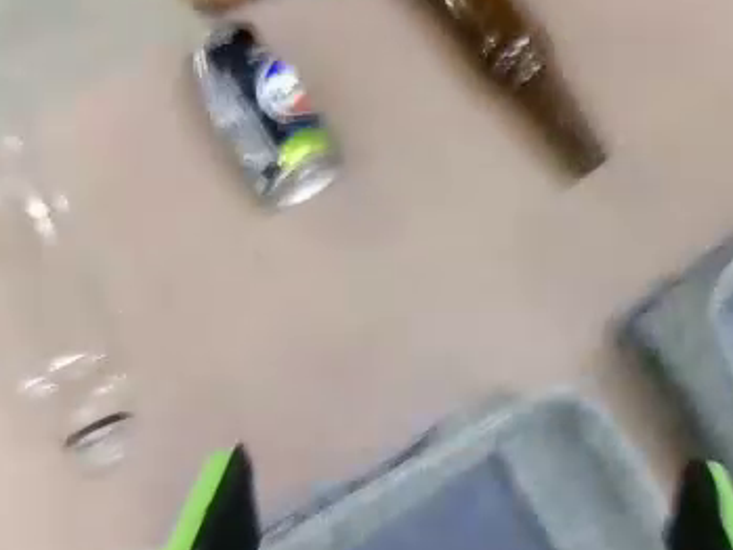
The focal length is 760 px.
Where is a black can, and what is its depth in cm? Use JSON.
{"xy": [267, 118], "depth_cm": 43.5}
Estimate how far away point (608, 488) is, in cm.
38.2
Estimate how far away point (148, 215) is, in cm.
45.8
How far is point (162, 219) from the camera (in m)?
0.458
